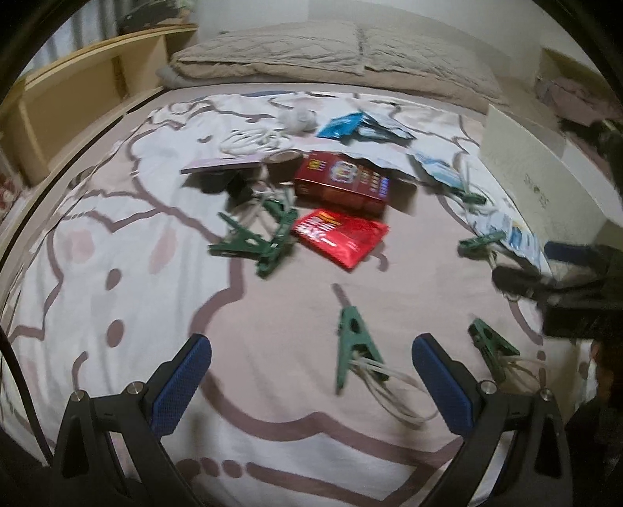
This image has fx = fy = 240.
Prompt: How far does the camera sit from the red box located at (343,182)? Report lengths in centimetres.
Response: 21.3 cm.

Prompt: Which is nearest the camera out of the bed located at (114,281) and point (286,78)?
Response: The bed located at (114,281).

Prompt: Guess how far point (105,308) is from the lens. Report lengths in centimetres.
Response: 13.8 cm.

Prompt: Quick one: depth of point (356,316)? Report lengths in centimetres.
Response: 15.0 cm.

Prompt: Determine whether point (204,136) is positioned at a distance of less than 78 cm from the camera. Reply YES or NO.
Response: YES.

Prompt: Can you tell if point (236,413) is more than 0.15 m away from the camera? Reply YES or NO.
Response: NO.

